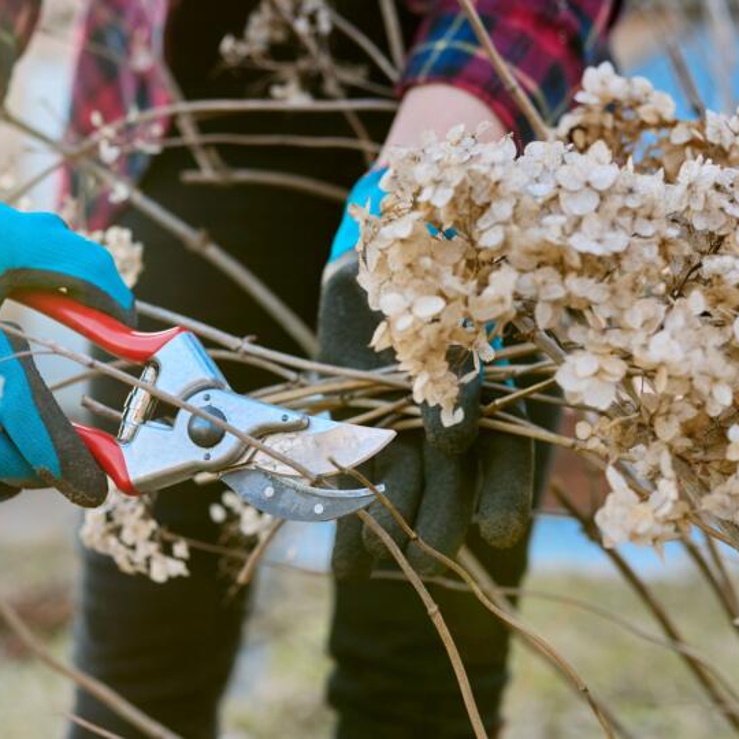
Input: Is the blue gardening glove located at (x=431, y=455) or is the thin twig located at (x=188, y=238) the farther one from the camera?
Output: thin twig
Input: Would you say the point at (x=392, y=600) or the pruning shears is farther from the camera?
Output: point at (x=392, y=600)
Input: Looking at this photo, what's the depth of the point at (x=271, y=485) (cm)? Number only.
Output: 82.3
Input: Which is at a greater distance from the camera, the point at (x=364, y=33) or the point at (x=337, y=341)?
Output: point at (x=364, y=33)
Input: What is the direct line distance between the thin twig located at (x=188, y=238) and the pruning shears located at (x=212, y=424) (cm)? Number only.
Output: 27.8
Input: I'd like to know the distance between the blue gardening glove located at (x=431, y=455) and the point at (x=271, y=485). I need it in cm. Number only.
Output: 7.8
